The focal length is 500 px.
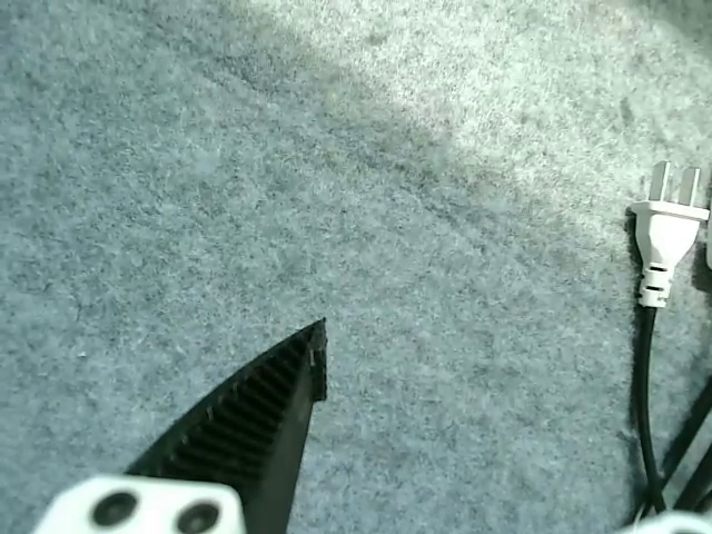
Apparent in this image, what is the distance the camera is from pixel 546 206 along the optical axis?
0.605 feet

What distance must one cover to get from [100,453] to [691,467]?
212mm

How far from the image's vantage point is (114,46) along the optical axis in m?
0.165

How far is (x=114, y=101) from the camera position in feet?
0.541

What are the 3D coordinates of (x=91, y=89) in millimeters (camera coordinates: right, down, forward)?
(-86, -58, 164)

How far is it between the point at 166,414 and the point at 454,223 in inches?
4.61

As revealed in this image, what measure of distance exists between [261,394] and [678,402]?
0.166 metres

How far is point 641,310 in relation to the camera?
0.619 feet

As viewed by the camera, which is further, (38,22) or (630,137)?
(630,137)

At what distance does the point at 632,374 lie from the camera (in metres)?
0.188

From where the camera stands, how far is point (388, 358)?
175mm

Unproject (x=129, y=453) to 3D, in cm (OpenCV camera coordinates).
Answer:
(-7.3, 6.0, 16.3)

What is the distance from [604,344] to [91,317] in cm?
17.9

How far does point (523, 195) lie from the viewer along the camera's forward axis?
0.601 ft

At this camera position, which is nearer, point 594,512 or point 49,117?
point 49,117

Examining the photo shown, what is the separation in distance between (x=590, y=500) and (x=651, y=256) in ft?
0.301

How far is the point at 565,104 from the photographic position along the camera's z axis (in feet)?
0.611

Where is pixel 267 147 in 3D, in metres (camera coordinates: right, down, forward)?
(-0.030, -0.041, 0.171)

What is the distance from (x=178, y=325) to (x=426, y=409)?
0.089 metres

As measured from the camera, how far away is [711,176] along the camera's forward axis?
19.4cm
